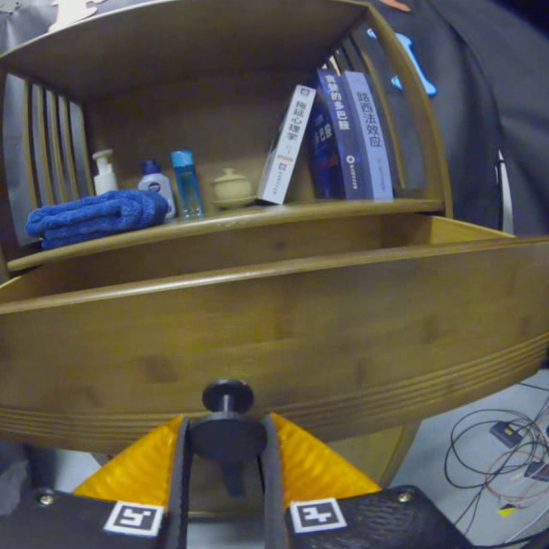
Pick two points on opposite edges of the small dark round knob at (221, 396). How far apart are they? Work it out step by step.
Real size ≈ 2.5 cm
Opposite edges: (202, 396), (253, 396)
Apparent size = 253 - 202 = 51 px
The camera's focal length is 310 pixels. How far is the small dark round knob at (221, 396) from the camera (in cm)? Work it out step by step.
Depth = focal length × real size / apparent size = 310 × 2.5 / 51 = 15.2 cm
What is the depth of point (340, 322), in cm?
13.7
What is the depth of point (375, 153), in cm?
37.1
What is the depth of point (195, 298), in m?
0.136
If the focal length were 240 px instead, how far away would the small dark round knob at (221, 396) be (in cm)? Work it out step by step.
Depth = focal length × real size / apparent size = 240 × 2.5 / 51 = 11.8 cm
